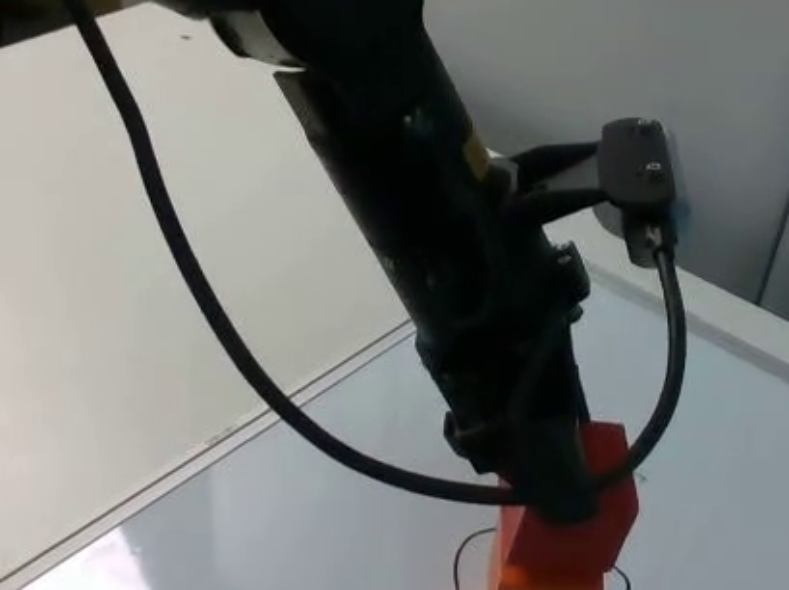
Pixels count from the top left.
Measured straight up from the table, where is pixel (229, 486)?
0mm.
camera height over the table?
461mm.
